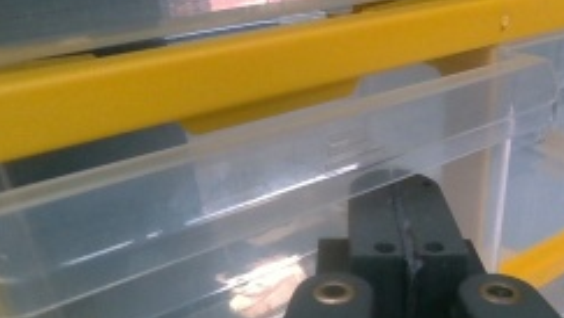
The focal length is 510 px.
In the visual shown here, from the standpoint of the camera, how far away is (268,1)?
9.8 centimetres

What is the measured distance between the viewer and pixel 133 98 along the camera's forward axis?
0.282 feet

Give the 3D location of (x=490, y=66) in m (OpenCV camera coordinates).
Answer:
(0.045, -0.020, 0.105)

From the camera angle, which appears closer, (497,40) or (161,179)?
(161,179)

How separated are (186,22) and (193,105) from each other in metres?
0.01

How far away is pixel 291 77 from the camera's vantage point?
98 mm

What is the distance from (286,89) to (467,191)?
0.07 m

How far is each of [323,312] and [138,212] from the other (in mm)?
29

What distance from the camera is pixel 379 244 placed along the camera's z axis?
8.5 centimetres

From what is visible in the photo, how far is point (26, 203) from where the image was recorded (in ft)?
0.21

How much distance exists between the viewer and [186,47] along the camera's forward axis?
9.1cm

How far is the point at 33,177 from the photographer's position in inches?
2.80

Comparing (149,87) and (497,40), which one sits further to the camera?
(497,40)

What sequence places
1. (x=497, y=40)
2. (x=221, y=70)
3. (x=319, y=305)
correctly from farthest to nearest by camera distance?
(x=497, y=40), (x=221, y=70), (x=319, y=305)

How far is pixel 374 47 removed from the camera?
0.10 meters

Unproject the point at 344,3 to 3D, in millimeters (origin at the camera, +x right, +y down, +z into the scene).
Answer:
(13, -32, 106)

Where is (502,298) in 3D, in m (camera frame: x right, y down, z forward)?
(0.033, 0.021, 0.070)

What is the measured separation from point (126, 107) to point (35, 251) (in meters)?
0.03

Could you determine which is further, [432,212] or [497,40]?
[497,40]

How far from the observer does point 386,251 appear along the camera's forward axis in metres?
0.09

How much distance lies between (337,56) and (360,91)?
0.01 m

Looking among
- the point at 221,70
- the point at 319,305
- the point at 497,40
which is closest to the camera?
the point at 319,305
